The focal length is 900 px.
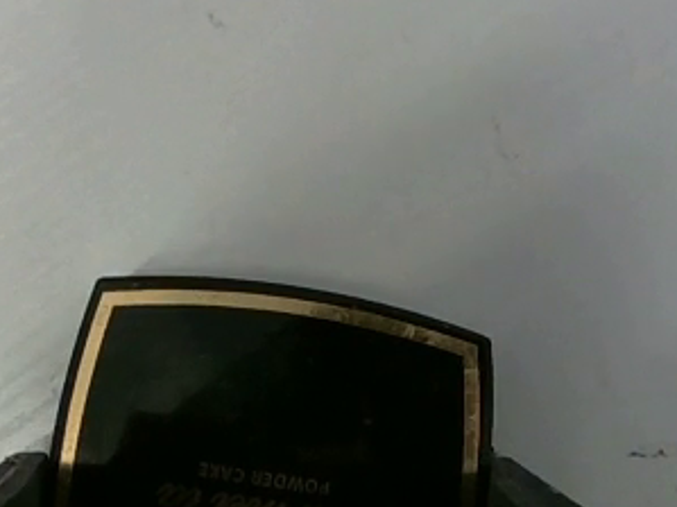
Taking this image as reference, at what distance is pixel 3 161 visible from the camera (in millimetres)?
152

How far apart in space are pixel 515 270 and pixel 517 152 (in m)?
0.02

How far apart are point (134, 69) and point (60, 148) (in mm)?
19

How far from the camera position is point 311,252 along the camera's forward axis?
153mm

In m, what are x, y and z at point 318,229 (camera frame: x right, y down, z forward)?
(-0.004, -0.004, 0.154)

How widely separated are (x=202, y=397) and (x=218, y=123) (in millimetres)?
49

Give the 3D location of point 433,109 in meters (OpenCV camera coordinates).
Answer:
(0.016, -0.024, 0.157)

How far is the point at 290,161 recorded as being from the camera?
0.15m

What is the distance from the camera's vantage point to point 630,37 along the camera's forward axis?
16.0 cm

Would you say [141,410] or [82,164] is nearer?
[141,410]

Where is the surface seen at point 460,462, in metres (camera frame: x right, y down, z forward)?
(0.018, 0.032, 0.134)

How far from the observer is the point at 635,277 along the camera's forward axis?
0.16m

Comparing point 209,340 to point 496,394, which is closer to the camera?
point 209,340

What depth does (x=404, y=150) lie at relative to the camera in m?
0.16

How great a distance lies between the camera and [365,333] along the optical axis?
0.14 metres

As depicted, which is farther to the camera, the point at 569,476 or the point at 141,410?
the point at 569,476

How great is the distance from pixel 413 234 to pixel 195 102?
0.142 feet

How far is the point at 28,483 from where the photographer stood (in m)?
0.12

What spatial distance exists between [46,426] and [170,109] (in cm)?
5.8

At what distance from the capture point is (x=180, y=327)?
13.3 cm

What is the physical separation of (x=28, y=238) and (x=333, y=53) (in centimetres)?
6.1
